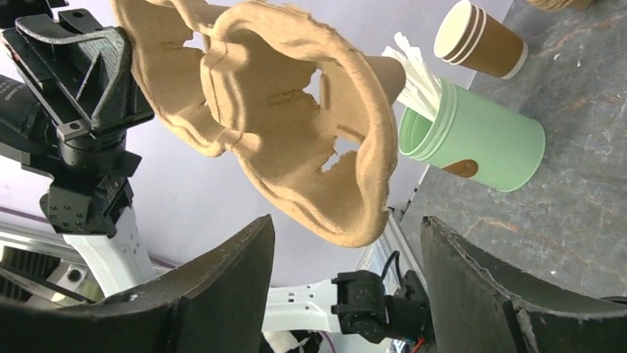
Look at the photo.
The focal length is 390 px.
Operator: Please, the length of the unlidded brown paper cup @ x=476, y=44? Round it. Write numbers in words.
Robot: Five inches
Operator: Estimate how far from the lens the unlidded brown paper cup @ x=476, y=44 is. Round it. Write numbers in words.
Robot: Twenty-two inches
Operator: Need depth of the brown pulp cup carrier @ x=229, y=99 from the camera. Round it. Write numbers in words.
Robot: Seven inches
